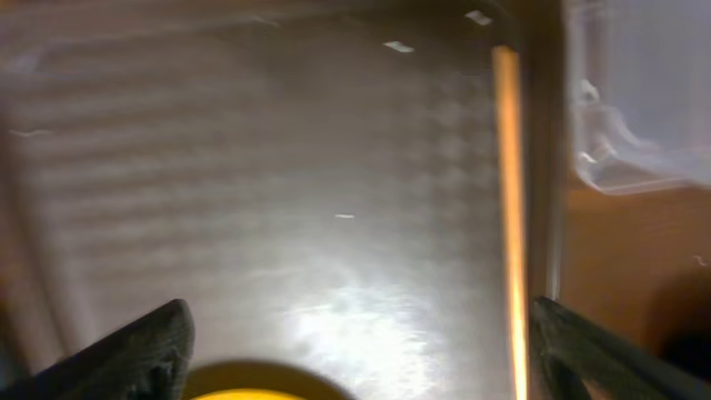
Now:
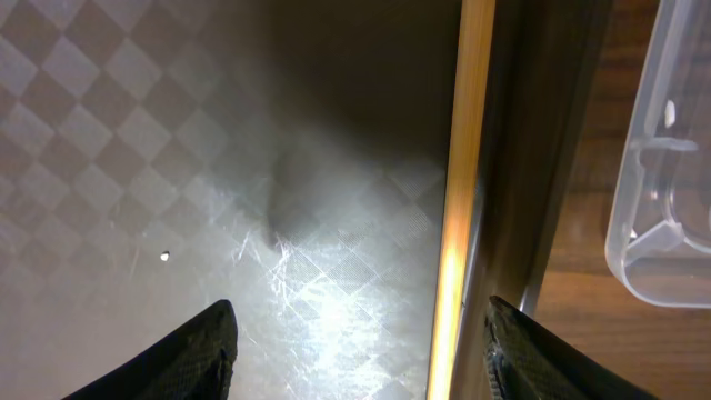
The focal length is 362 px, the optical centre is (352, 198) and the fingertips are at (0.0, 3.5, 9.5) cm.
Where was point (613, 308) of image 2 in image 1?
[597, 207]
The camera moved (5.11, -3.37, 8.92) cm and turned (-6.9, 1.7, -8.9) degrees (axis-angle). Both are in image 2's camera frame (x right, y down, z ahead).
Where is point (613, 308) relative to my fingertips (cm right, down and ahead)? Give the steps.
In image 1: (597, 207)
Lens distortion: small
Without the rotation = (597, 207) rotated by (6.9, -1.7, 8.9) degrees = (580, 200)
Shift in y = 200 − 308 = -108 px
Pixels from centre = 200 − 198 = 2 px
Depth = (focal length × move down − pixels from centre × move ahead) / shift = (362 × (-3.37) − 2 × 8.92) / (-108) = (-1219.94 − 17.84) / (-108) = -1237.78 / (-108) = 11.5 cm
Right of the camera = (x − centre x) × depth / focal length = (613 − 352) × 11.5 / 362 = 8.3 cm
Down from the camera = (y − centre y) × depth / focal length = (308 − 198) × 11.5 / 362 = 3.5 cm
From the fingertips = (right, down, depth) − fingertips = (8.3, 3.5, 11.5) − (0.0, 3.5, 9.5) = (8.3, 0.0, 2.0) cm
If I closed now, would that point be between the fingertips? no
